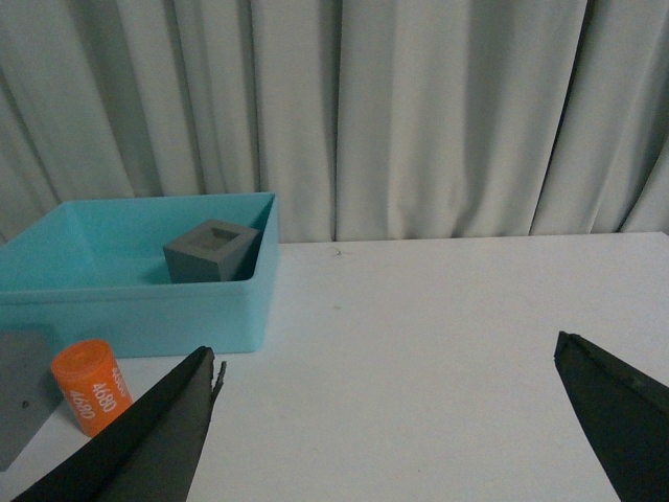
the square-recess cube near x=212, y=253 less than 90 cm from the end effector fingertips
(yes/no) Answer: Yes.
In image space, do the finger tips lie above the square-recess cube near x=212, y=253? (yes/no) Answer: No.
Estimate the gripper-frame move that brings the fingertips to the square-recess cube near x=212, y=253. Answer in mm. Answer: 157 mm to the left, 178 mm down and 358 mm forward.
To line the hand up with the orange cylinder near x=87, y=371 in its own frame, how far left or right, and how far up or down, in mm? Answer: 218 mm to the left and 189 mm down.
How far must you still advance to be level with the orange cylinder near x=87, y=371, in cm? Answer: 17.6 cm.
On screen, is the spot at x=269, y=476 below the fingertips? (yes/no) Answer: Yes.
